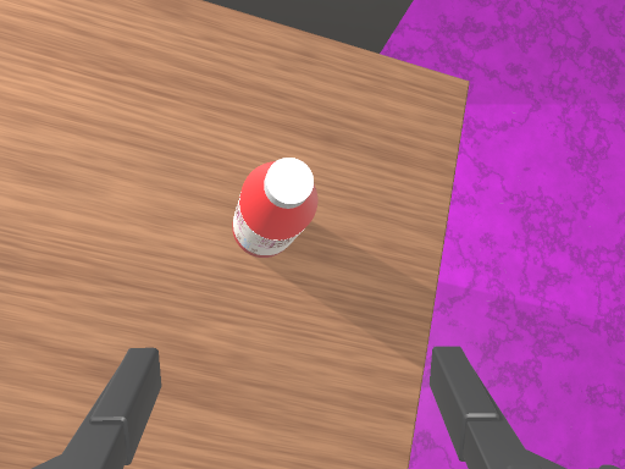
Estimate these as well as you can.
1. 7 inches — is the bottle at (274, 207) closer than that to the camera? (yes/no)
no
2. Compare the depth of the spot at (288, 142) and the spot at (468, 285). Which is farther?
the spot at (468, 285)
3. Tell me the distance between the camera and the spot at (430, 192). In inches, please. Roughly is fine. Write numbers in words.
twenty-one inches
4. Has the spot at (191, 134) got more than 40 inches of space between it and the camera? (yes/no)
no
